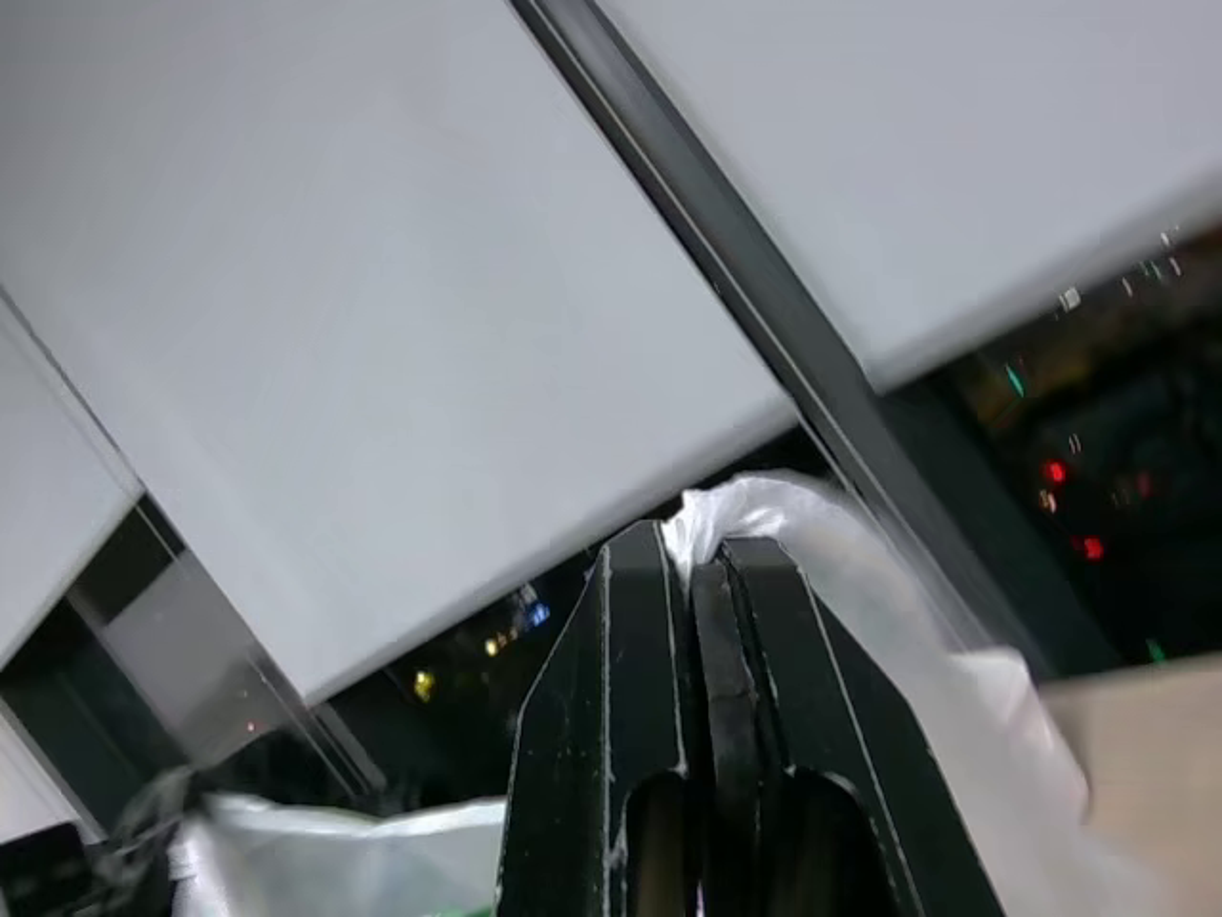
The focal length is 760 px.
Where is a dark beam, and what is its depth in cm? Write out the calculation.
Pixel: (764, 325)
Edges: (761, 354), (822, 312)
Size in pixels = √((822 - 761)² + (354 - 312)²) = 74 px
True size ≈ 6.8 cm
Depth = focal length × true size / size in pixels = 760 × 6.8 / 74 = 69.8 cm
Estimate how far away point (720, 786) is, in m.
0.06
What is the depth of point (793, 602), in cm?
7.8
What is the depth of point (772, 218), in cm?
69.3
